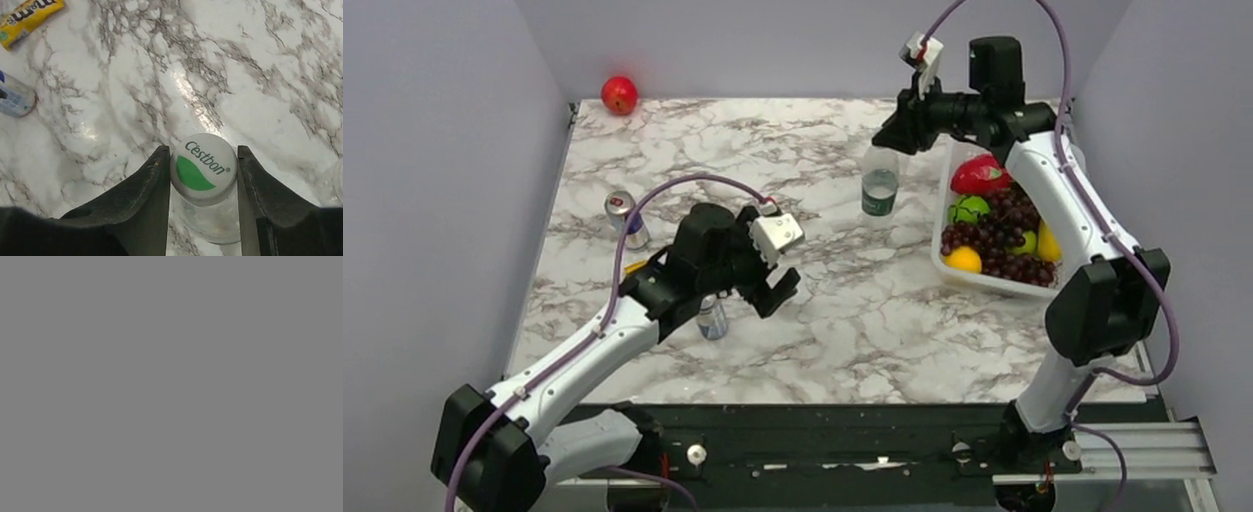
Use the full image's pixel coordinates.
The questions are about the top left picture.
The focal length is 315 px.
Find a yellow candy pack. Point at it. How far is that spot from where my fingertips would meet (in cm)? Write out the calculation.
Where the fingertips would meet: pixel (205, 154), depth: about 14.9 cm
Yellow candy pack: pixel (28, 15), depth: about 49.4 cm
Forward = object depth - fingertip depth = 49.4 - 14.9 = 34.5 cm
Right of the fingertips: about -29.5 cm
Down from the fingertips: about -17.4 cm
Total distance = sqrt(forward^2 + right^2 + down^2) = sqrt(34.5^2 + (-29.5)^2 + (-17.4)^2) = 48.6 cm
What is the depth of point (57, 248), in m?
0.047
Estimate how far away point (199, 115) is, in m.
0.439
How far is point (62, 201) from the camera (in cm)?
42.4
